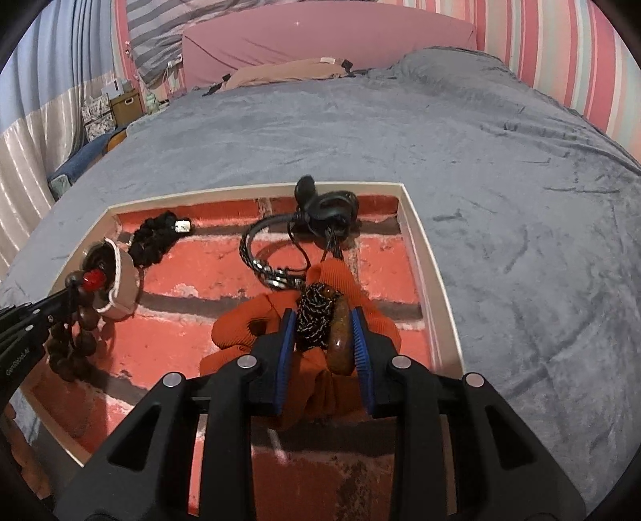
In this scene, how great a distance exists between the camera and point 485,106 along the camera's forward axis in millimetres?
483

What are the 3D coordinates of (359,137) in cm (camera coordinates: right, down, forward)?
(6.3, -18.8, 36.1)

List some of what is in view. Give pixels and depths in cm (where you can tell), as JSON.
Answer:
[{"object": "amber bangle", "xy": [341, 337]}, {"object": "orange scrunchie", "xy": [236, 327], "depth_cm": 10.5}]

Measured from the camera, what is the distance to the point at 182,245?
205 millimetres

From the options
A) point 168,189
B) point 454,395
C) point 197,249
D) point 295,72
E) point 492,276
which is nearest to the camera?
point 454,395

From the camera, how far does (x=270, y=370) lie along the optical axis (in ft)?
0.243

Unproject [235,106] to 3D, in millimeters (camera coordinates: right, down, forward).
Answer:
(-256, -445, 617)

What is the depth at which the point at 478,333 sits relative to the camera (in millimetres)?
134

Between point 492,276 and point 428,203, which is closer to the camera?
point 492,276

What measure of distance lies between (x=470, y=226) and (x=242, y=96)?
2.885 ft

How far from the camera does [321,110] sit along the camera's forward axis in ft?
1.605

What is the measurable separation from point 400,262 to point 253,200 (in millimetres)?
136

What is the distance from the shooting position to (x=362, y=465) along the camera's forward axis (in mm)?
87

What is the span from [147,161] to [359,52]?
1.394 metres

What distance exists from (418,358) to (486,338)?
0.054 meters

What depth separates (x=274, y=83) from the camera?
98.8 cm

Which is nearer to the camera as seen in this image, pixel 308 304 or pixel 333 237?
pixel 308 304

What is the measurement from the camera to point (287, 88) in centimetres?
78.8
